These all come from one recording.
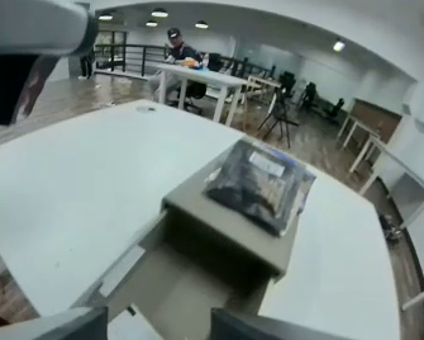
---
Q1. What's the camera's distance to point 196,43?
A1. Approx. 5.37 meters

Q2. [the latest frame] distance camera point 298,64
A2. Approx. 5.64 meters

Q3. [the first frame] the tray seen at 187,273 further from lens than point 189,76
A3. No

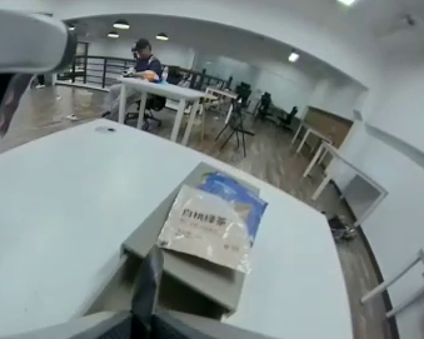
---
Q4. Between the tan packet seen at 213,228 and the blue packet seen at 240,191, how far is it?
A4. Approx. 0.11 meters

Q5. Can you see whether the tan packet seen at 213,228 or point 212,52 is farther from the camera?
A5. Point 212,52

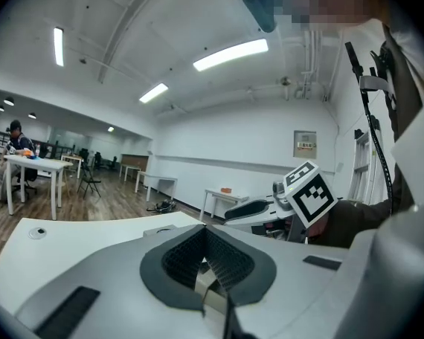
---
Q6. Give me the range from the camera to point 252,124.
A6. Approx. 2.48 meters

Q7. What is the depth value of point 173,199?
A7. Approx. 3.47 meters

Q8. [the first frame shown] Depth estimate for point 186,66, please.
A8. Approx. 2.24 meters

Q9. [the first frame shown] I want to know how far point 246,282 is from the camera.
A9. Approx. 0.17 meters

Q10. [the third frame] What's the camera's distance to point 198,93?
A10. Approx. 2.84 meters

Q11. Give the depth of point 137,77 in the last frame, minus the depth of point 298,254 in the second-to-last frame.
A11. 1.97 meters

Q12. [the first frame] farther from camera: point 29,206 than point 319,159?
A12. No

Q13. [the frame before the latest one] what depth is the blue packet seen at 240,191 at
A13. Approx. 0.28 meters

